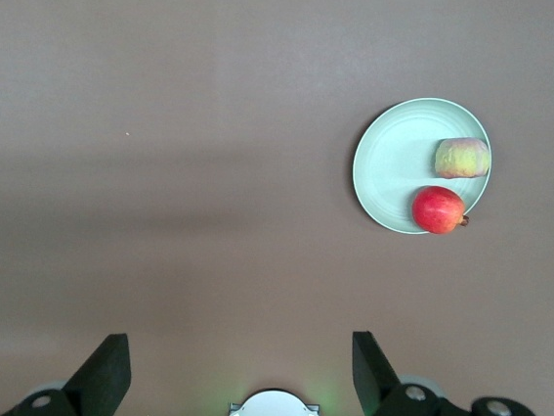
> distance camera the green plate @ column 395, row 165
Somewhere near 25.2 in.
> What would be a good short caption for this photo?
Two fruits on a pale plate
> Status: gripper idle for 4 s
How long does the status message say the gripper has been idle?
It says the gripper has been idle for 4 s.
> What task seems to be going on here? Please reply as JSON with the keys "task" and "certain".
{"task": "possibly picking up or placing fruit on a plate", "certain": false}
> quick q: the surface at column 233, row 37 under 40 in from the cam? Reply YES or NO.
YES.
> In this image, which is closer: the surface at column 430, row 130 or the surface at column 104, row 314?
The surface at column 430, row 130 is closest.
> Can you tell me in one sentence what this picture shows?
A pale green plate holding a red pomegranate and a yellowish-red fruit that looks like a peach or an apple sits on a plain brownish surface, with dark gripper fingers at the bottom edge.
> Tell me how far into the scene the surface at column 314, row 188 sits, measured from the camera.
Around 25.8 in.
